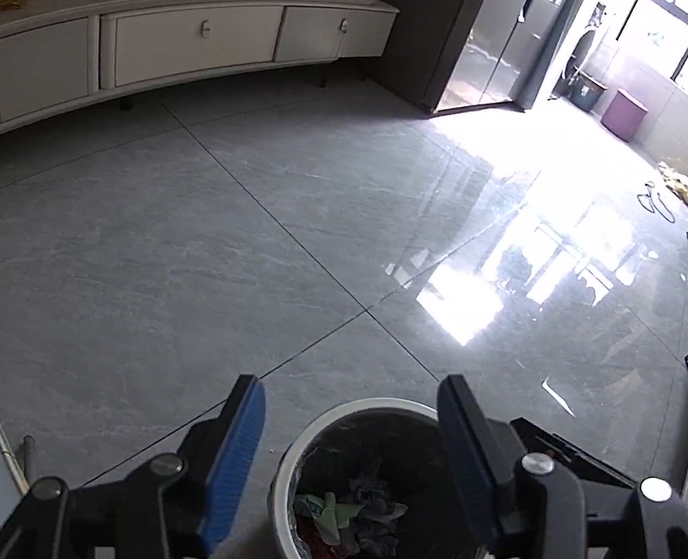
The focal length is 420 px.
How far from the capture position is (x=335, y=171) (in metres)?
1.195

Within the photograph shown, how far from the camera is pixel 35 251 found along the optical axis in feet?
2.391

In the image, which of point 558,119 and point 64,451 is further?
point 558,119

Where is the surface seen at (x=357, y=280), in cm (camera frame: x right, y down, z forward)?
(3.0, 0.2, 93.8)

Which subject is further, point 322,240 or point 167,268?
point 322,240

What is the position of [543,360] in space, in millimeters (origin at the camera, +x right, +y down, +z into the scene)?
(484, 198, 930)

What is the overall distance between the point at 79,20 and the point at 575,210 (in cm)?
183.3

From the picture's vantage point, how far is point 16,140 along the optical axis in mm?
918

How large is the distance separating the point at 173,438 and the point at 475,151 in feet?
4.828

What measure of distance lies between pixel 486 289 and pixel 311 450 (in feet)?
2.493

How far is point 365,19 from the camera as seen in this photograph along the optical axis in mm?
1399

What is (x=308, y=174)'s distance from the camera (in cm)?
115.3

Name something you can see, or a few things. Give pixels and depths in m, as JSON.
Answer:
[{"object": "white TV cabinet", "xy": [138, 45], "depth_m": 0.918}, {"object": "white round trash bin", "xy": [289, 532], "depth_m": 0.332}]

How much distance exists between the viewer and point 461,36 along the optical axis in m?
1.389

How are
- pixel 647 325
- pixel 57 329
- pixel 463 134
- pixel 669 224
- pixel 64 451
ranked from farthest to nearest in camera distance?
pixel 669 224, pixel 463 134, pixel 647 325, pixel 57 329, pixel 64 451

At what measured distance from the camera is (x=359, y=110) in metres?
1.523

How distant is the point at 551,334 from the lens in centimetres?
99.9

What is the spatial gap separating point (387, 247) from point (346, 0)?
96.2 cm
